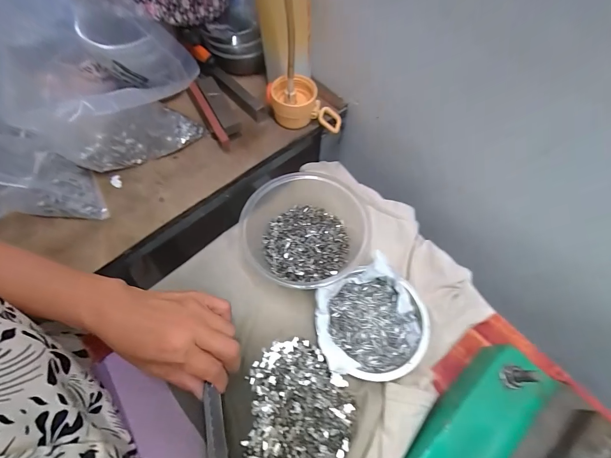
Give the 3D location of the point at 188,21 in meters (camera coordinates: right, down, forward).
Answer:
(-0.157, -0.277, 0.395)

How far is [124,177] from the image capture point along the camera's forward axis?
40.3cm

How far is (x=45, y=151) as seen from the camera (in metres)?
0.395

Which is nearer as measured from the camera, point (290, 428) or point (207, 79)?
point (290, 428)

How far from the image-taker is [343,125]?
1.625 feet

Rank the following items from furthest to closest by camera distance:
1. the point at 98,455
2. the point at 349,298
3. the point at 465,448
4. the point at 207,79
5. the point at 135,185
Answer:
the point at 207,79
the point at 135,185
the point at 349,298
the point at 465,448
the point at 98,455

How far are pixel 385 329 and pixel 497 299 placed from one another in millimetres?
283

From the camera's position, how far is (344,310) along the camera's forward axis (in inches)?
13.94

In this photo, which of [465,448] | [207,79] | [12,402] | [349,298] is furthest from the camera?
[207,79]

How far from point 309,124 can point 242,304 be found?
27.4 cm

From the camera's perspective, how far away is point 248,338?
339 mm

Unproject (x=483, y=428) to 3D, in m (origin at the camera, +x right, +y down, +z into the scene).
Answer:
(0.158, 0.178, 0.263)

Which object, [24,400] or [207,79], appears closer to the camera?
[24,400]

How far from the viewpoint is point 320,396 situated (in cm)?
30.4

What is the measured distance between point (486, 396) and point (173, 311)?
29.9 centimetres

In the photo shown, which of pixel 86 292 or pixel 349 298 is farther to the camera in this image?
pixel 349 298

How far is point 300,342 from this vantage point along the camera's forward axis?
33.7cm

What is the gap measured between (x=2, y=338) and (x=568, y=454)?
1.392ft

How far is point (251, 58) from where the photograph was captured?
44.8cm

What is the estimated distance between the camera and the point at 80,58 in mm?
365

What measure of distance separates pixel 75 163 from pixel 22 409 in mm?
314

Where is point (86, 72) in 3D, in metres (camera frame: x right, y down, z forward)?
(-0.267, -0.191, 0.361)

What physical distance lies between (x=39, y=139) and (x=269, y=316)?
0.380m
